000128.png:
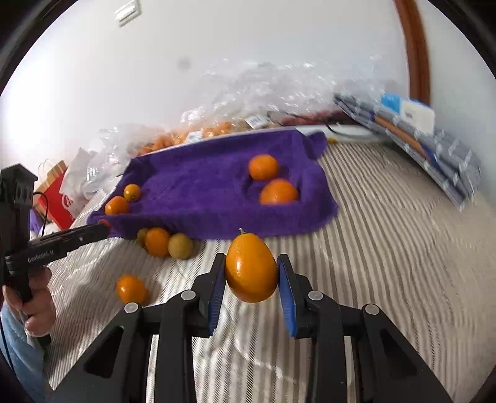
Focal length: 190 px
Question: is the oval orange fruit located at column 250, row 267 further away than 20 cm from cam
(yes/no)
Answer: No.

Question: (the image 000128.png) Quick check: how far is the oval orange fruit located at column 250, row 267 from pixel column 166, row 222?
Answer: 14.1 cm.

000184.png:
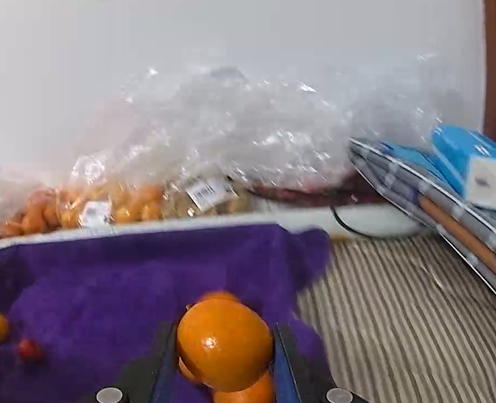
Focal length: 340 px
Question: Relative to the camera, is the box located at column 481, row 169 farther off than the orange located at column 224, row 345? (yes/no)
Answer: Yes.

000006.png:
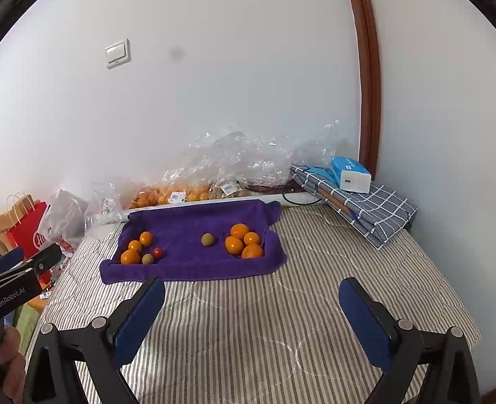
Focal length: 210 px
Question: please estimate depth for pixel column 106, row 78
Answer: 49.7 cm.

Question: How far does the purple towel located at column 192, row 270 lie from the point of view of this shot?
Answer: 35.6 cm.

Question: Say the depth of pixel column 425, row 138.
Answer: 39.0 cm.

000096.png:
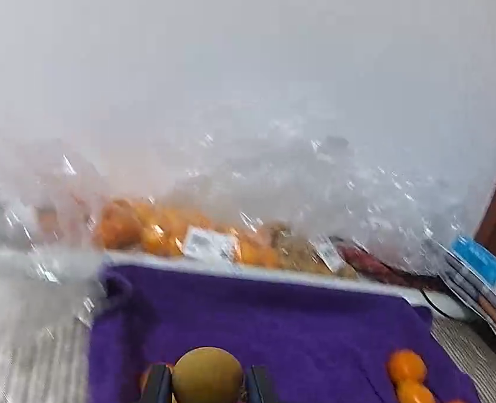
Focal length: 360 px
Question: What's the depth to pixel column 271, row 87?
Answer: 47.6 cm.

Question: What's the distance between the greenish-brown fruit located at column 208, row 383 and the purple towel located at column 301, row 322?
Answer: 27.2 cm.

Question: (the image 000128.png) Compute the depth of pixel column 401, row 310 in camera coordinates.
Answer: 10.1 cm.

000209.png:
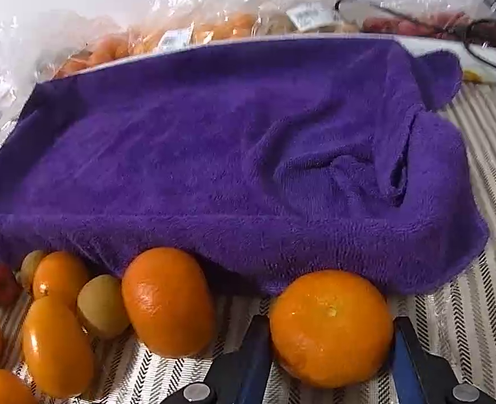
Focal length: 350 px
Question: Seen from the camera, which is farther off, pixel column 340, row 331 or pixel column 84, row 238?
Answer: Pixel column 84, row 238.

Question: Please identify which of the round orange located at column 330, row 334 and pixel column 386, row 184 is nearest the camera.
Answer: The round orange located at column 330, row 334.

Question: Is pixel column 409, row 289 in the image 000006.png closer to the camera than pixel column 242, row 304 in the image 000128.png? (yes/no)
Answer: No.

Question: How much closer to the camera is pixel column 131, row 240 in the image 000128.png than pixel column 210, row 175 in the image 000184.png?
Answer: 18.6 cm.

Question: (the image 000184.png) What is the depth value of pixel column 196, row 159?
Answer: 43.7 cm.

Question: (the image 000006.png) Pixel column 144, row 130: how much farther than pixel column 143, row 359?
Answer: 37.8 cm.

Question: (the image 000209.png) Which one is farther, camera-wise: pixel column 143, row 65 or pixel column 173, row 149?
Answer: Pixel column 143, row 65.

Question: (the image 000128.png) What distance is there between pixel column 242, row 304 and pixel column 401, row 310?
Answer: 13.4 cm.

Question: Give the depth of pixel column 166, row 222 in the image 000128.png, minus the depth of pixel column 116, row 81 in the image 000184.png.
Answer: -24.8 cm.

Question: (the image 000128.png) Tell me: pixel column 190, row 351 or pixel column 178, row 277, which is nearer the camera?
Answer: Pixel column 190, row 351.

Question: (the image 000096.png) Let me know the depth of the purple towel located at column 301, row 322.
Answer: 35.8 cm.

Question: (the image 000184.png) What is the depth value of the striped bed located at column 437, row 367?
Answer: 20.7 cm.

